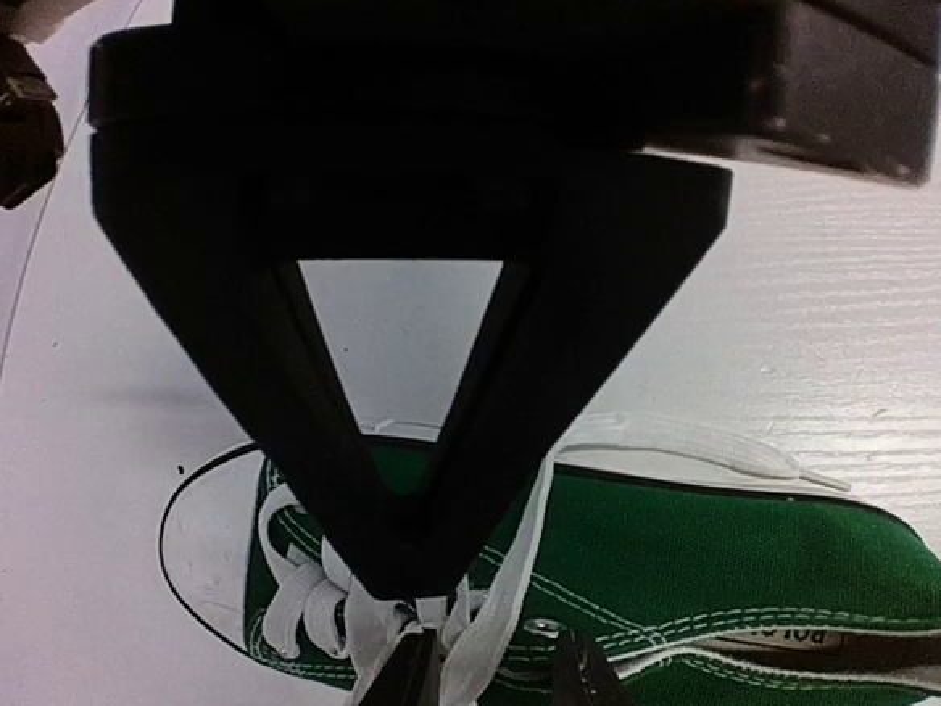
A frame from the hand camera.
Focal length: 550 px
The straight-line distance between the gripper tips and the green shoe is 5.8cm.
